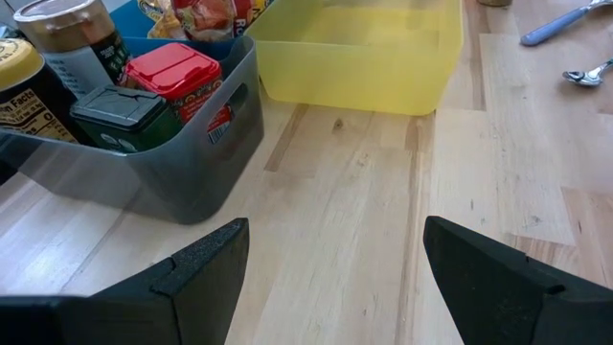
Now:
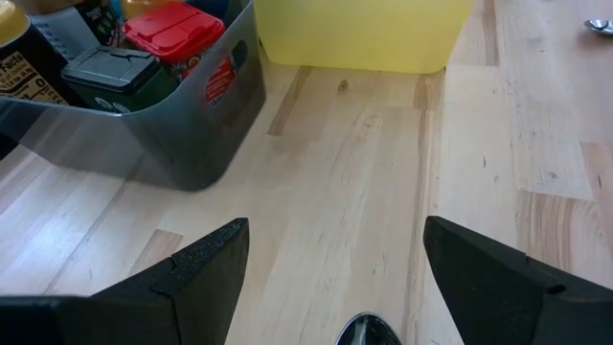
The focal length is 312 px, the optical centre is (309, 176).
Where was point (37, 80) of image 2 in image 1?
[45, 115]
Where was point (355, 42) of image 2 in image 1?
[351, 85]
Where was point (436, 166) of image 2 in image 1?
[426, 207]
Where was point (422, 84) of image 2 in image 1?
[414, 126]
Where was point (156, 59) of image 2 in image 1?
[163, 100]
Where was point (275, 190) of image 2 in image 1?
[270, 226]
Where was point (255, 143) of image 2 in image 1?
[252, 178]
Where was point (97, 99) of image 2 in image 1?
[103, 135]
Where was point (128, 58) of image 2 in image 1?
[136, 98]
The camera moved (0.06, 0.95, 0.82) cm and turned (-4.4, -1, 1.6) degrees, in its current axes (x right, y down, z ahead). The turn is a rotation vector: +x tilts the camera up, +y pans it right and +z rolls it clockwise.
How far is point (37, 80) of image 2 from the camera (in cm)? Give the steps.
Match in image 1: (45, 115)
Lens distortion: small
Without the rotation = (45, 115) rotated by (4.4, 1, -1.6) degrees = (48, 98)
Disparity in y = 98 − 80 = 18 px
Pixels from centre = 98 − 176 = -78 px
Depth = (focal length × move down − pixels from centre × move ahead) ÷ disparity = (312 × 0.95 − (-78) × 0.82) ÷ 18 = (296.4 − (-63.96)) ÷ 18 = 360.36 ÷ 18 = 20.0 cm
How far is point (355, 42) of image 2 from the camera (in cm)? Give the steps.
Match in image 1: (351, 85)
Lens distortion: small
Without the rotation = (351, 85) rotated by (4.4, 1, -1.6) degrees = (355, 57)
Disparity in y = 57 − 42 = 15 px
Pixels from centre = 57 − 176 = -119 px
Depth = (focal length × move down − pixels from centre × move ahead) ÷ disparity = (312 × 0.95 − (-119) × 0.82) ÷ 15 = (296.4 − (-97.58)) ÷ 15 = 393.98 ÷ 15 = 26.3 cm
